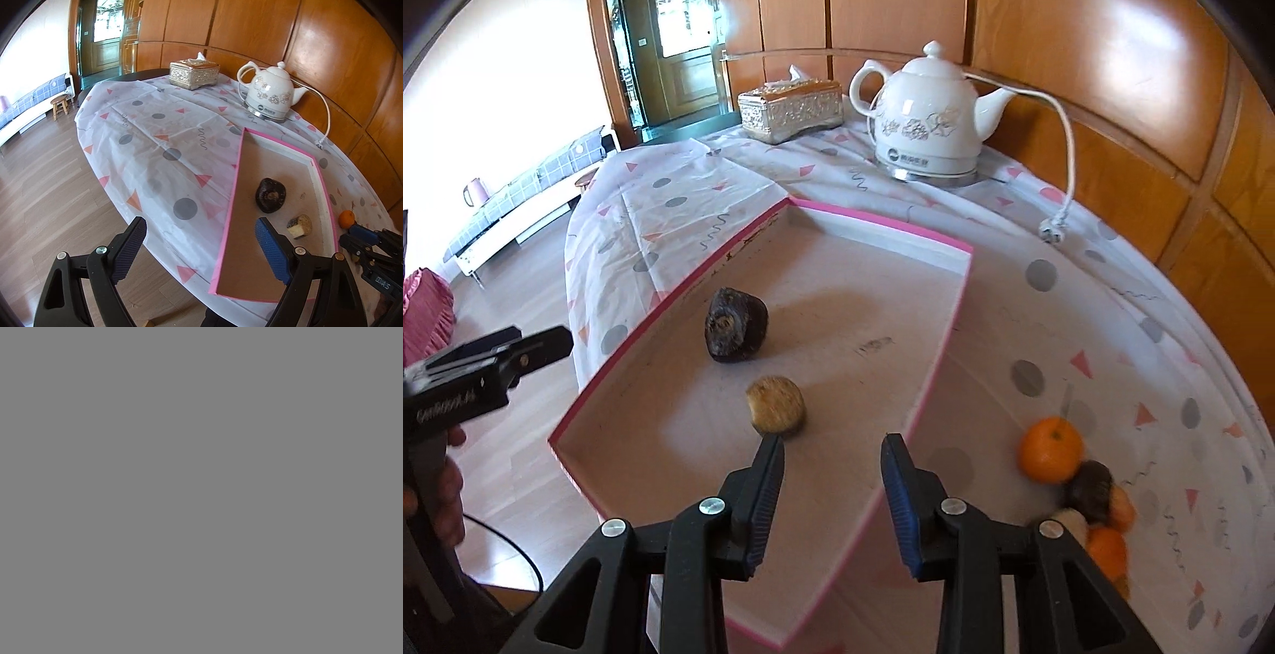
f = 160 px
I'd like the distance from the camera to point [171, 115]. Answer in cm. around 35.0 cm
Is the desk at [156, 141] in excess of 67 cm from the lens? nope
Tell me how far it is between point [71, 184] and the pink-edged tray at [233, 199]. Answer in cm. around 102.4 cm
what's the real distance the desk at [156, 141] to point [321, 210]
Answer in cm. around 33.6 cm
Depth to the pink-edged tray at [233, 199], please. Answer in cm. around 18.1 cm
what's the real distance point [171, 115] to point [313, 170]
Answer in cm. around 35.4 cm
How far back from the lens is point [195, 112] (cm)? around 36.9 cm
